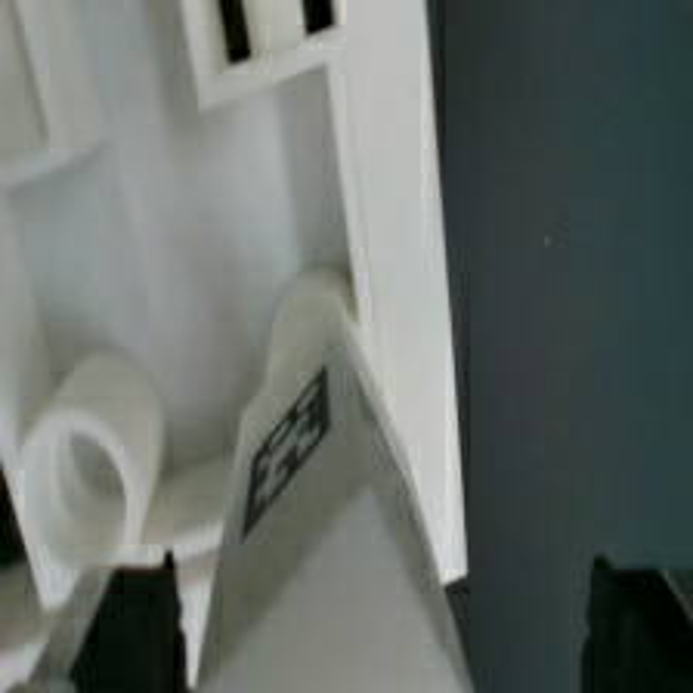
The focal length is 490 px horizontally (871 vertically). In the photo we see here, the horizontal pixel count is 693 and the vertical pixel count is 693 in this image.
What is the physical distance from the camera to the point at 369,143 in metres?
0.13

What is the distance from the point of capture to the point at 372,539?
6.8cm

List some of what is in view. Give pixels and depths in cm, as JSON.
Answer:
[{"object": "black table", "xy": [573, 279], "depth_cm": 17.0}, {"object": "tagged white post", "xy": [310, 465], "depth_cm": 8.4}, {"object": "round peg", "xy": [94, 465], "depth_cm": 16.4}]

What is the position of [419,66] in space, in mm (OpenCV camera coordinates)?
(17, -38, 122)

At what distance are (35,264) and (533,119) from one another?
0.520ft

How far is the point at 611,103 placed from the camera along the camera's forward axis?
0.16 meters

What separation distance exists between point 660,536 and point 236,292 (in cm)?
17.2

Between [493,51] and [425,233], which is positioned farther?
[493,51]

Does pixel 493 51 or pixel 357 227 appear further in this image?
pixel 493 51

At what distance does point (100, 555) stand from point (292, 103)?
0.10m

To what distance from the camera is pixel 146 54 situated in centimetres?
14.3

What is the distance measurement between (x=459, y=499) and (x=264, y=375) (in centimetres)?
6.8

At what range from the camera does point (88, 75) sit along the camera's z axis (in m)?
0.14

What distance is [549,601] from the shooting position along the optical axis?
7.67 inches

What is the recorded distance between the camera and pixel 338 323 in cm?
11.7

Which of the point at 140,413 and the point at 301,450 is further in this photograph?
the point at 140,413

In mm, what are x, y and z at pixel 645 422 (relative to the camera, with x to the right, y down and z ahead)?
(110, 17, 183)

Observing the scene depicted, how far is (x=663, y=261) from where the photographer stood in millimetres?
172
